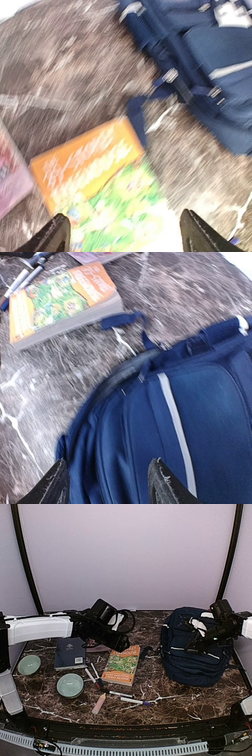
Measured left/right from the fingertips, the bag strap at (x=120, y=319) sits 1.9 cm right.
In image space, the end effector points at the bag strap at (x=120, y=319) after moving up.
